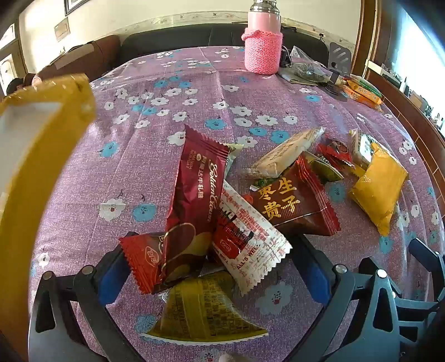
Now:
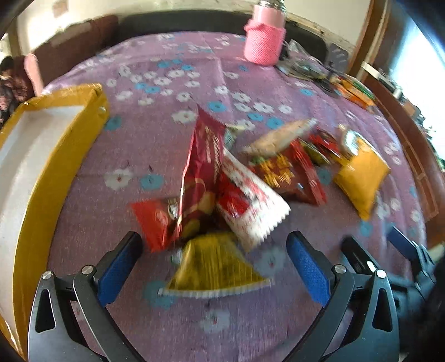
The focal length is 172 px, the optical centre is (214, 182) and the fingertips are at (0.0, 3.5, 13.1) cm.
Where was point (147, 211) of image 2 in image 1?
[137, 248]
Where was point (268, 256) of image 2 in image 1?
[272, 293]
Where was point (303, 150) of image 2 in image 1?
[310, 167]
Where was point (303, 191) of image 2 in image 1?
[310, 219]
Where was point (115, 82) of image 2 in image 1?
[112, 104]
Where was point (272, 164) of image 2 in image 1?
[273, 190]
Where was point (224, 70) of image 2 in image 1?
[223, 83]
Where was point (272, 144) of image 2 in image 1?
[274, 163]
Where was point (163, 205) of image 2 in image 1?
[154, 241]
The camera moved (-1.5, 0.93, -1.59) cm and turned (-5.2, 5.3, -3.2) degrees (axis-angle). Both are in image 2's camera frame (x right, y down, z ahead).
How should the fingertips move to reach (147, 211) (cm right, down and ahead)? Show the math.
Same point in image 1: (137, 248)
Lens distortion: too large to triangulate
Depth by eye ≈ 11.3 cm
Right of the camera ≈ -4.7 cm
Down from the camera ≈ 2.0 cm
Offset = (right, down, depth) − fingertips = (-4.7, 2.0, 11.3) − (0.0, 3.5, 13.1) = (-4.7, -1.5, -1.8) cm
If I closed now, would that point be between the fingertips? no
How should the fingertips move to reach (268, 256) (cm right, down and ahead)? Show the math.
Same point in image 1: (272, 293)
Lens distortion: too large to triangulate
Depth by eye ≈ 11.7 cm
Right of the camera ≈ 4.1 cm
Down from the camera ≈ 5.6 cm
Offset = (right, down, depth) − fingertips = (4.1, 5.6, 11.7) − (0.0, 3.5, 13.1) = (4.1, 2.1, -1.4) cm
If I closed now, would that point be between the fingertips? maybe
